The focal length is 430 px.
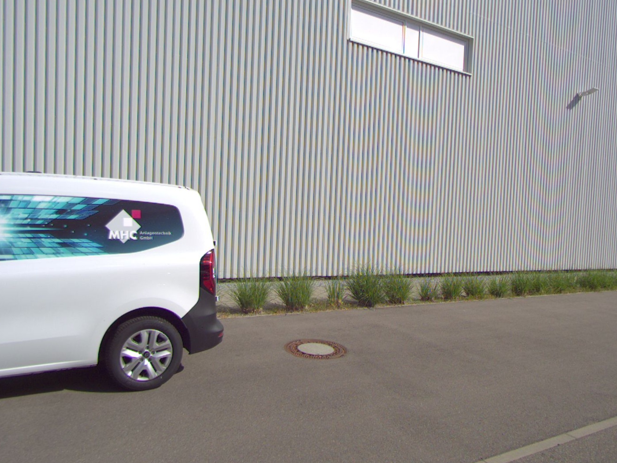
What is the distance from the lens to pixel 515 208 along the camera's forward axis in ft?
45.3

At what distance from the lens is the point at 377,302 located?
8.01 meters

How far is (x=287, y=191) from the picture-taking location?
977 centimetres

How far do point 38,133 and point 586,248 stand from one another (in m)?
17.2

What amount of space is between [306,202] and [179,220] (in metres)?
6.15

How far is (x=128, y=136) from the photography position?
26.5 ft

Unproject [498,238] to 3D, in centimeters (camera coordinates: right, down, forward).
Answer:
(588, 22, 1348)

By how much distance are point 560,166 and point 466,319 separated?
10.4m

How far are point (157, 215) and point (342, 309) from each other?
13.1 ft

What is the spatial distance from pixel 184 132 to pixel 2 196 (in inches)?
215

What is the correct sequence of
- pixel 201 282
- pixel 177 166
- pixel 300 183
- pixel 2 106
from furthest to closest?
pixel 300 183 → pixel 177 166 → pixel 2 106 → pixel 201 282

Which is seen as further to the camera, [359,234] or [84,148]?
[359,234]

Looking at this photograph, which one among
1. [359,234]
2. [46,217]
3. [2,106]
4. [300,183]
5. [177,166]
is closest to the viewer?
[46,217]

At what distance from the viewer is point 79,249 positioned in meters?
3.56

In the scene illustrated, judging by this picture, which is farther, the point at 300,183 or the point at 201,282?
the point at 300,183

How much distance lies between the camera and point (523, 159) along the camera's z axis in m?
13.9

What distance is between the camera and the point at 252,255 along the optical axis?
9.42 metres

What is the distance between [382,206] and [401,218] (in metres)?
0.70

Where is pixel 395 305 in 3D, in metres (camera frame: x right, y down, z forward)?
(1.56, 1.29, 7.80)

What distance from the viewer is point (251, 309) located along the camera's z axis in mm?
6828

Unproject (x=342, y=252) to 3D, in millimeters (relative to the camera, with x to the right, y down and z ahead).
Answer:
(822, 508, 10582)

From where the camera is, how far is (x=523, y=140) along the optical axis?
1384 cm

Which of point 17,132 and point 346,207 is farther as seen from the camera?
point 346,207
